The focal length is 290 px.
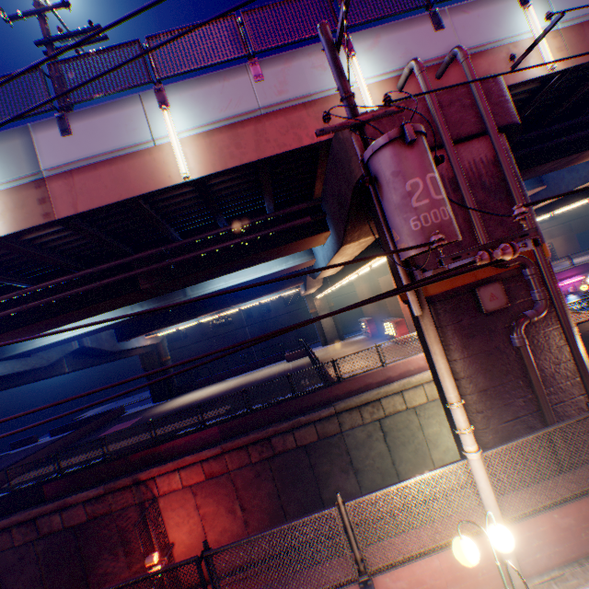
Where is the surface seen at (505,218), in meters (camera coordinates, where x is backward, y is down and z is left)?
(-6.79, -1.75, -4.87)

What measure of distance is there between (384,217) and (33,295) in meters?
12.2

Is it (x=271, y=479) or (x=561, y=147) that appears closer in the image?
(x=561, y=147)

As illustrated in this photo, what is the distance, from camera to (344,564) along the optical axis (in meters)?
4.60

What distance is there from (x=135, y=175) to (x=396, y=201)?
21.6 feet

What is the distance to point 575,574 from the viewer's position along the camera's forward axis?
15.3 feet

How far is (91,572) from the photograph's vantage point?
14422mm

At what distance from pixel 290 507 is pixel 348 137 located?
16.6m

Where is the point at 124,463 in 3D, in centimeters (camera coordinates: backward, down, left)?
(-1497, 858, 863)

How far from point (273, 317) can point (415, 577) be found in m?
44.3

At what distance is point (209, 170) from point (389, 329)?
2246cm

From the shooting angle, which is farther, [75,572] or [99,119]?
[75,572]

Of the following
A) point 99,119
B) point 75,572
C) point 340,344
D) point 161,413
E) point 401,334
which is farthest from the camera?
point 340,344

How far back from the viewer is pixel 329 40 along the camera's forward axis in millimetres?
5105

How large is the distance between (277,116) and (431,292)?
5.82 metres

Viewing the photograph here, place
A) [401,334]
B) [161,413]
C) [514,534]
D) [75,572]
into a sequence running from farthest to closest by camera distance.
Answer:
[161,413]
[401,334]
[75,572]
[514,534]

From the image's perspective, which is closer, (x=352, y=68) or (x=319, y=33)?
(x=319, y=33)

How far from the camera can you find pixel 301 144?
7.55 metres

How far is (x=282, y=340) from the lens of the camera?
48312 mm

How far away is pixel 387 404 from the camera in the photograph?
605 inches

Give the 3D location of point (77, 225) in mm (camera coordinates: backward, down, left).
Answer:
(-7746, -1828, 5701)

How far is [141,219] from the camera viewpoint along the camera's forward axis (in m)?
8.93

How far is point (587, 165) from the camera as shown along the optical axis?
48.0ft
